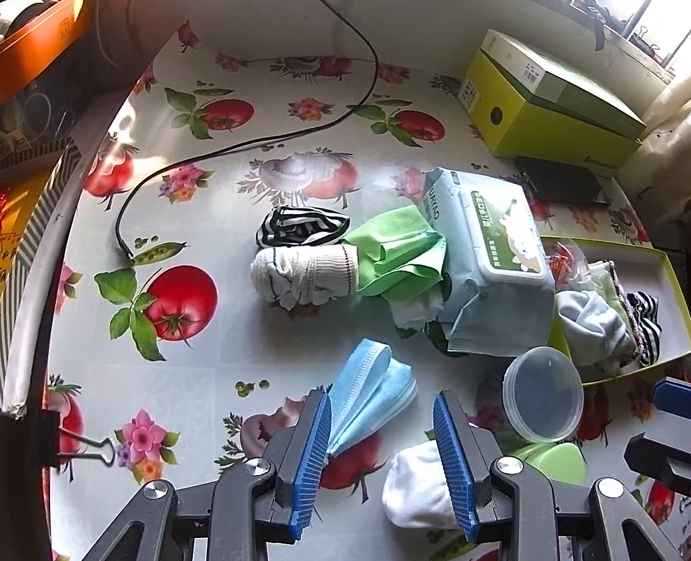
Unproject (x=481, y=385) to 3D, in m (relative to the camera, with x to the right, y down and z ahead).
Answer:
(0.112, 0.086, 0.260)

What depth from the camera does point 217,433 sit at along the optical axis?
0.223 metres

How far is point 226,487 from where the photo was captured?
68 mm

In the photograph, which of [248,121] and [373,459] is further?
[248,121]

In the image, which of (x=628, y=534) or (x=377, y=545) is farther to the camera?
(x=377, y=545)

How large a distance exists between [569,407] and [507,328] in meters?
0.080

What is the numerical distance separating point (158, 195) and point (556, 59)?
0.547m

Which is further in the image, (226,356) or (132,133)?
(132,133)

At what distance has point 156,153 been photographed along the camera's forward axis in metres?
0.333

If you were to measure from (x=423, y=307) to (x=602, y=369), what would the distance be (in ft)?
0.613

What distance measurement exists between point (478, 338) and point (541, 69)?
0.312 m

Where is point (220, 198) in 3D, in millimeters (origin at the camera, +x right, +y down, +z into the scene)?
(-123, -82, 318)

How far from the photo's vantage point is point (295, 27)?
15.89 inches

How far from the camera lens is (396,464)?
8.45 inches

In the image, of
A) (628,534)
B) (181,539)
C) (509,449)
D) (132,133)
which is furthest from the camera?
(132,133)

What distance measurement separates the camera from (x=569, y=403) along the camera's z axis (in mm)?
202

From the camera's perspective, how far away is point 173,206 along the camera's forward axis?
1.011 ft

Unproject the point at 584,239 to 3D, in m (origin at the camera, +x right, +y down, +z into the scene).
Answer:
(0.260, -0.051, 0.313)

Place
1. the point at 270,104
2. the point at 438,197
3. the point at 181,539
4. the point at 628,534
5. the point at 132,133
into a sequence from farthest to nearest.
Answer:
1. the point at 270,104
2. the point at 132,133
3. the point at 438,197
4. the point at 181,539
5. the point at 628,534

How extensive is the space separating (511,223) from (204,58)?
46.5cm

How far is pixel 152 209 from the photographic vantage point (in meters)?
0.304

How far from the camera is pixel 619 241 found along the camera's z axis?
37.9 centimetres

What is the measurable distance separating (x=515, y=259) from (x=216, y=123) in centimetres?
36.2
